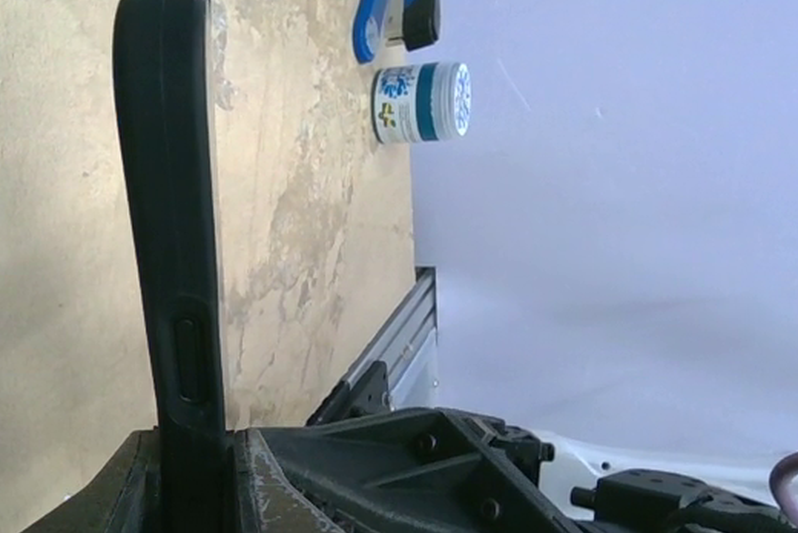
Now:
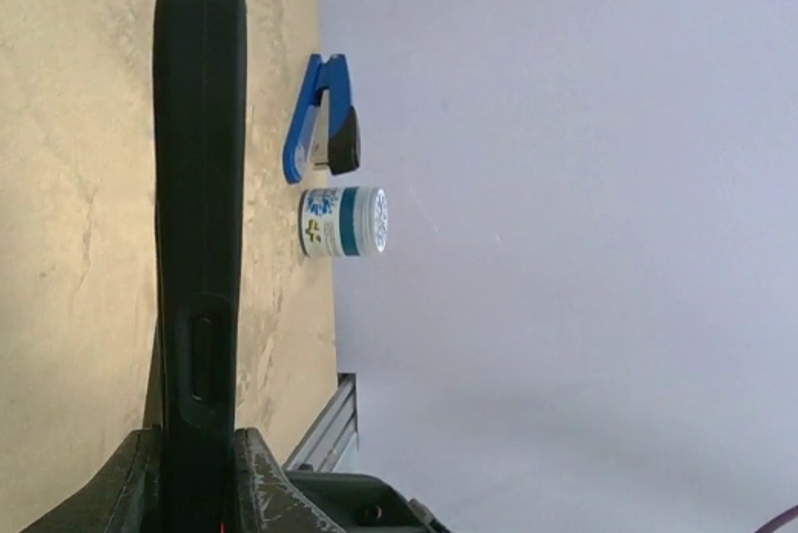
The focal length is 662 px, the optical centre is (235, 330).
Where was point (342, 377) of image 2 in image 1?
[421, 270]
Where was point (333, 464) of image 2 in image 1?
[409, 362]
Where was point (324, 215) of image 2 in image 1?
[399, 97]
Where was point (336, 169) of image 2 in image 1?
[412, 44]
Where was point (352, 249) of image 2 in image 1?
[430, 134]
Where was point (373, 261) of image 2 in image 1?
[454, 147]
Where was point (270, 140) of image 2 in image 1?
[338, 14]
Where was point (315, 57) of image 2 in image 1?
out of view
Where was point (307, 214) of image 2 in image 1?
[380, 96]
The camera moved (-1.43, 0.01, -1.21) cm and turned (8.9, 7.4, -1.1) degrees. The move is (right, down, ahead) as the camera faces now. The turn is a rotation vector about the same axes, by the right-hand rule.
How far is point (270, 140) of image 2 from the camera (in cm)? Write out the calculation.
In image 1: (338, 14)
Lens distortion: small
With the camera's turn undone = (338, 14) rotated by (-8.9, -7.4, 1.1) degrees = (253, 136)
Parallax in x = 253 - 270 = -17 px
Pixels from centre = 253 - 235 = 18 px
Depth = (focal length * move right - pixels from centre * move ahead) / parallax = (662 * (-1.43) - 18 * (-1.21)) / (-17) = (-946.66 - (-21.78)) / (-17) = -924.88 / (-17) = 54.4 cm
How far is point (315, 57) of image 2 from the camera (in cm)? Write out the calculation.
In image 1: out of view, so can't triangulate
Estimated depth ≈ 63.0 cm
